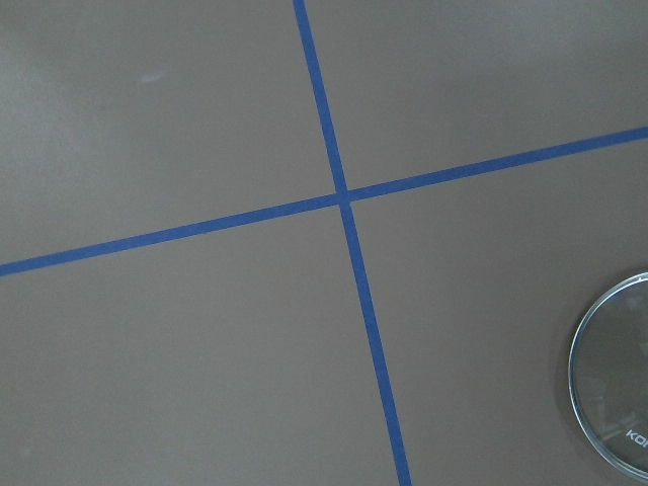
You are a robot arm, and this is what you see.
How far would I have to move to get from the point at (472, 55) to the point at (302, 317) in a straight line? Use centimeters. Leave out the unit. 27.3
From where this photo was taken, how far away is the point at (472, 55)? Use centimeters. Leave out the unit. 41.2
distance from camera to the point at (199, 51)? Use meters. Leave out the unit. 0.418
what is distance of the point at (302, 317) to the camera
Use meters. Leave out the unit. 0.399
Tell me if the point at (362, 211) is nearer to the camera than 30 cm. No
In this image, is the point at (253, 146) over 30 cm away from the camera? Yes
